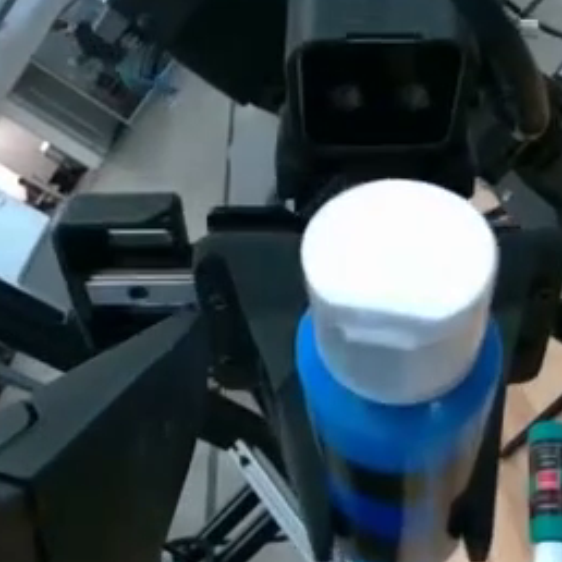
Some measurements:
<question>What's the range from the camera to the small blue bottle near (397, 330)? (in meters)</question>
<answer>0.089 meters</answer>
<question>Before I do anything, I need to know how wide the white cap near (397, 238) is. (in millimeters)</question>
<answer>24 millimeters</answer>
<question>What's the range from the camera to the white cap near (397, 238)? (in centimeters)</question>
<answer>9.6 centimeters</answer>
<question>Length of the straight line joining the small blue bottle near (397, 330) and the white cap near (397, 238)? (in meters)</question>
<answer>0.013 meters</answer>
